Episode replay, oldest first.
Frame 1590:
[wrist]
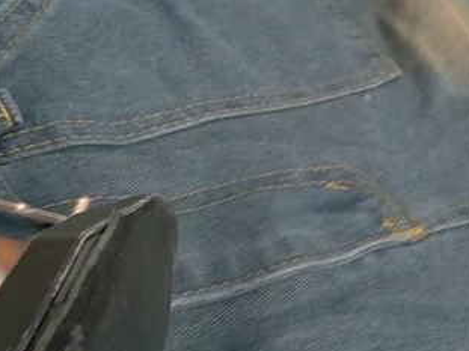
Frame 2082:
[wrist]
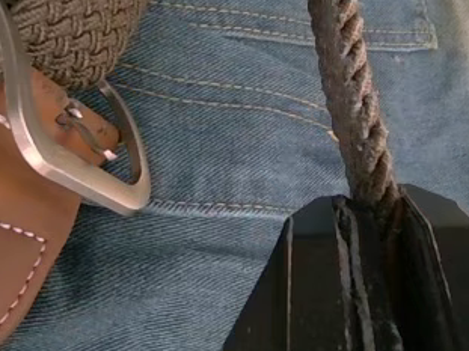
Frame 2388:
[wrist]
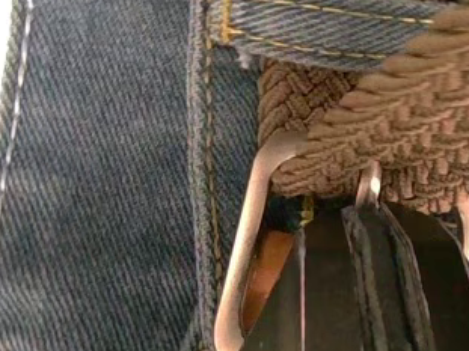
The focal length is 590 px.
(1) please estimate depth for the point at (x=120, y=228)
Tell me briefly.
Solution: 104 millimeters, roughly.
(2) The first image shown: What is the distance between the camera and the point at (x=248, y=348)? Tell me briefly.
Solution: Depth: 175 millimeters.
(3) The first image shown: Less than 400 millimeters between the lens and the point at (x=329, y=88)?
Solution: Yes.
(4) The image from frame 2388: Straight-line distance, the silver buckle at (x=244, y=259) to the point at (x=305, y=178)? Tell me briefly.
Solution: About 15 millimeters.
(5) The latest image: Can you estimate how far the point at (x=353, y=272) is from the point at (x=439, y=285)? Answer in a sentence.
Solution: My estimate is 10 millimeters.
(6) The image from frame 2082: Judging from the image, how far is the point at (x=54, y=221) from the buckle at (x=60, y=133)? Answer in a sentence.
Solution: That's roughly 18 millimeters.
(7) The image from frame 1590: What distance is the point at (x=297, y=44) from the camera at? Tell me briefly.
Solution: Somewhere near 295 millimeters.
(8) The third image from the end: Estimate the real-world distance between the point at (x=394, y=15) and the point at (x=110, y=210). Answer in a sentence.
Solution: That's roughly 303 millimeters.
